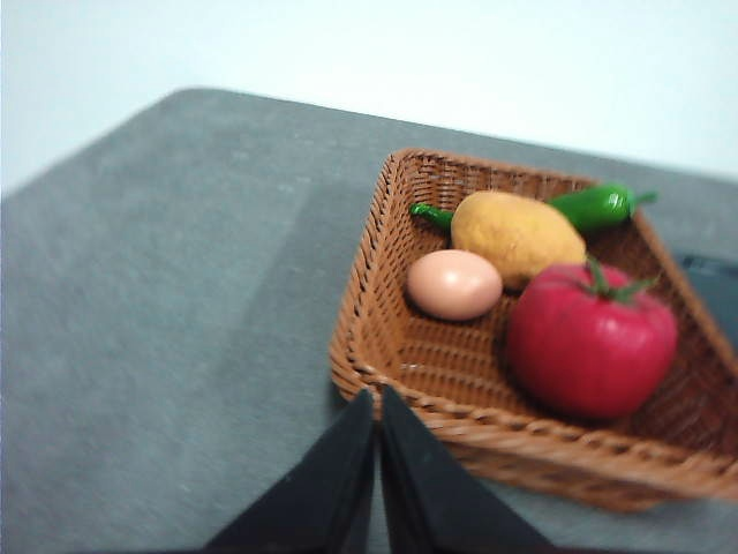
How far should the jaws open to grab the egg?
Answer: ~6.1 cm
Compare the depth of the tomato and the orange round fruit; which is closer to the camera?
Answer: the tomato
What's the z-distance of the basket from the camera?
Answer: ~27.0 cm
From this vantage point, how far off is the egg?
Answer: ~30.8 cm
